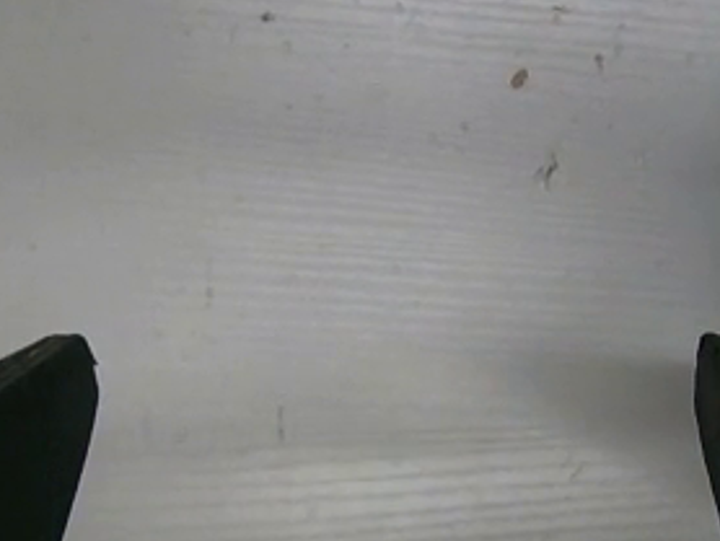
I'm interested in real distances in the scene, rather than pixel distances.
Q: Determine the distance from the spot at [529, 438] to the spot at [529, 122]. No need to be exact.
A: 9 centimeters
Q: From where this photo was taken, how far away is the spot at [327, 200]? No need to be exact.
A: 27 centimeters
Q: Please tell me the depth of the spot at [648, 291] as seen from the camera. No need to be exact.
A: 29 centimeters
